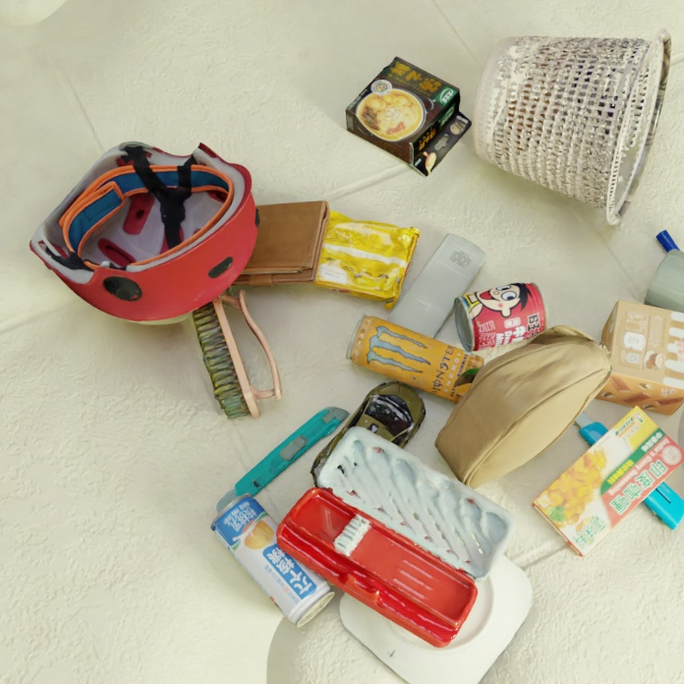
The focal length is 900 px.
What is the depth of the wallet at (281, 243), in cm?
104.3
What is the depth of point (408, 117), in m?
1.127
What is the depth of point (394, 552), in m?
0.867
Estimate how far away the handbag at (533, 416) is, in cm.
91.1
